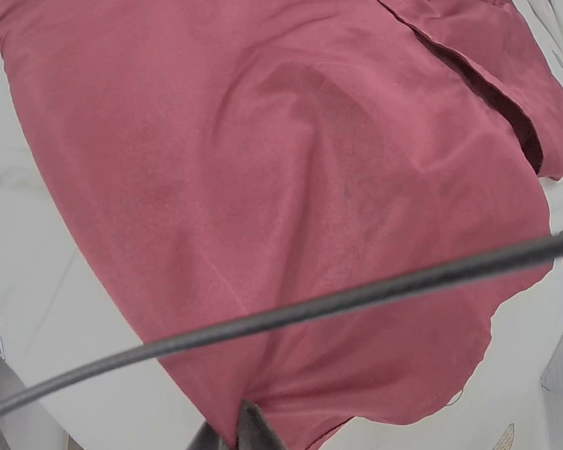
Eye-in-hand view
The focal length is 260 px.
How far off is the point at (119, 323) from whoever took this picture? approximately 9.5 cm
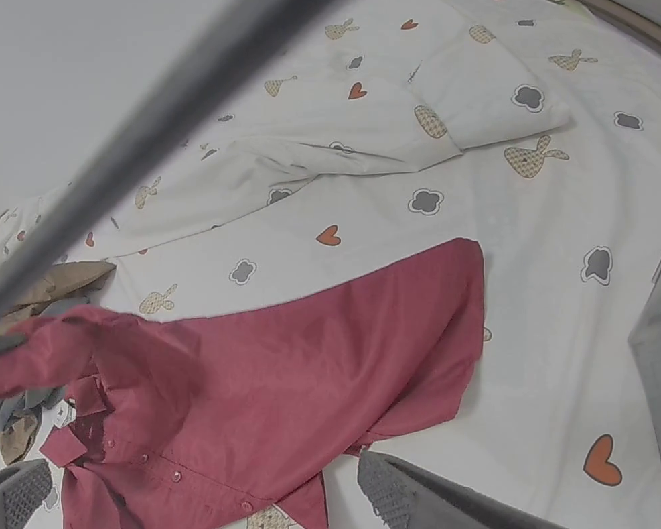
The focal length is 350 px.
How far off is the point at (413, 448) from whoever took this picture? approximately 31.1 cm
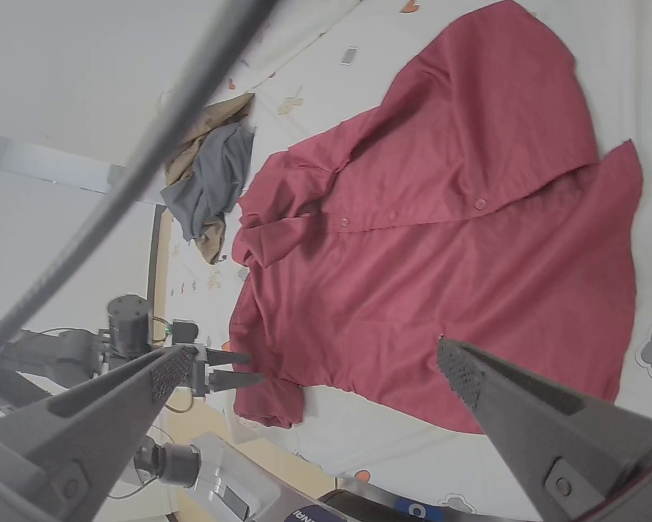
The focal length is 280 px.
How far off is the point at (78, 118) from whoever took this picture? approximately 125.7 cm
